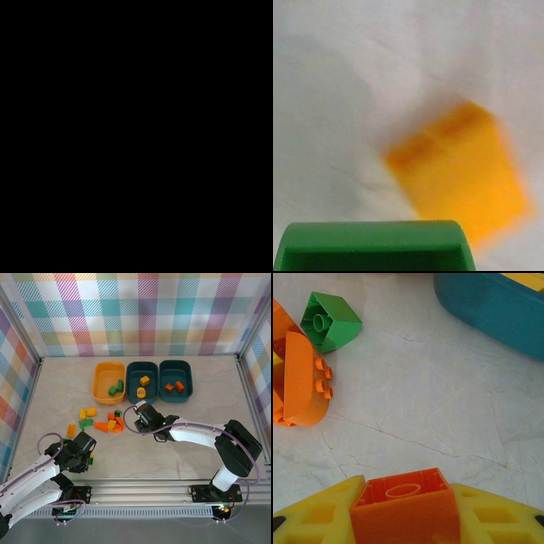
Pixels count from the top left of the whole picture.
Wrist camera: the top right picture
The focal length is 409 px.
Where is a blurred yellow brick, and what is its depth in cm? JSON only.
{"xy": [461, 170], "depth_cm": 11.0}
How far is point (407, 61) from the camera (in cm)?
10.9
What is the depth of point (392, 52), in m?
0.107
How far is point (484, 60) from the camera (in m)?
0.115
